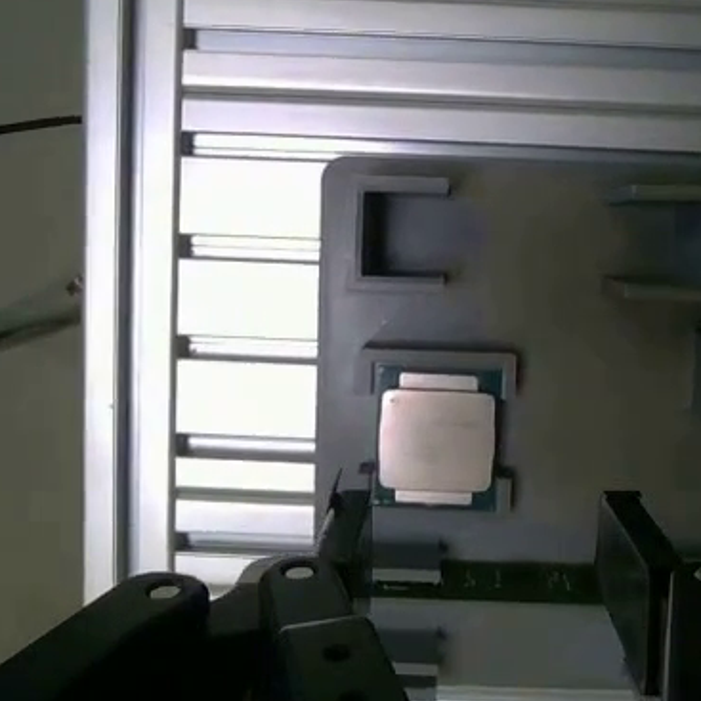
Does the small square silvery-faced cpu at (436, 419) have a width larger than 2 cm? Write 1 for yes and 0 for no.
1
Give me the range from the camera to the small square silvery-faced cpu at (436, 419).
27.6 cm.
